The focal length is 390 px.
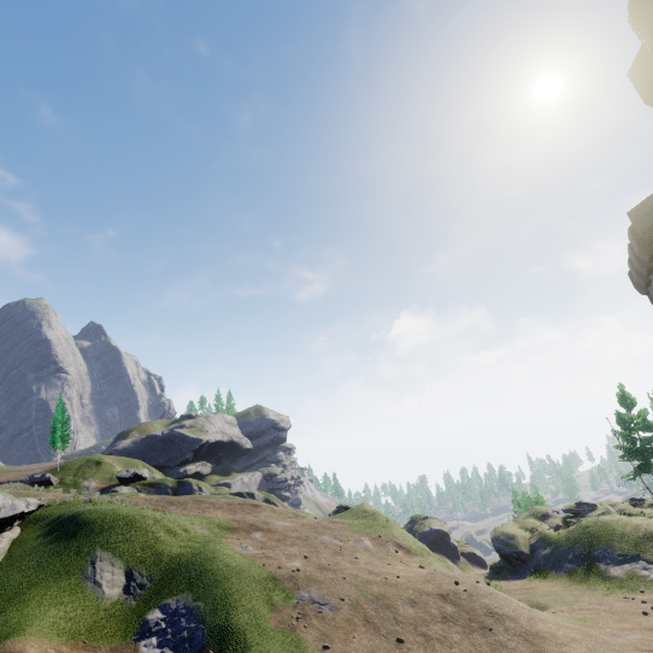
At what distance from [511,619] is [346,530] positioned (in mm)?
13681

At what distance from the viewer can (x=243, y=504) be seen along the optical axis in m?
36.3

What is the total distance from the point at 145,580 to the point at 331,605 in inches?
468

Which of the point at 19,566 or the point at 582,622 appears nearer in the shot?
the point at 582,622

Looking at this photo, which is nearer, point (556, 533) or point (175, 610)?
point (175, 610)

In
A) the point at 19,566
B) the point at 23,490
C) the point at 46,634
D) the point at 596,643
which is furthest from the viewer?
the point at 23,490

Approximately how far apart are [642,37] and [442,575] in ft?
75.3

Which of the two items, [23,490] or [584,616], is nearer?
[584,616]

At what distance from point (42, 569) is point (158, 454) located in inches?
1785

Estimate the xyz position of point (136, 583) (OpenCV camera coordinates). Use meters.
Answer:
(-11.22, 15.10, 22.29)

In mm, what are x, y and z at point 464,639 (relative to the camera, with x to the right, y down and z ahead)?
(5569, 12714, 15803)

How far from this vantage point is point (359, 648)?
51.0 ft

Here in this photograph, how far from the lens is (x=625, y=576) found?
76.6 feet

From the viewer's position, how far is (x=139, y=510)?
28054 millimetres

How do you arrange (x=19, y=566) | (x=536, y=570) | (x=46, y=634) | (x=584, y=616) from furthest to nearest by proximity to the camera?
(x=536, y=570) → (x=19, y=566) → (x=584, y=616) → (x=46, y=634)

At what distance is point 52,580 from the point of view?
70.6 ft

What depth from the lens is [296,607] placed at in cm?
1863

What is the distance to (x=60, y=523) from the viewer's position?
87.3ft

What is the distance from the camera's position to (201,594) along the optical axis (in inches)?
797

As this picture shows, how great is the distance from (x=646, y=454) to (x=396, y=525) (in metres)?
25.3

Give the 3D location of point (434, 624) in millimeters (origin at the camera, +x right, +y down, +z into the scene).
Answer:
(4597, 12836, 16698)

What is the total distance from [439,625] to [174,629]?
1252cm

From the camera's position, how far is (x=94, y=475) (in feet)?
165
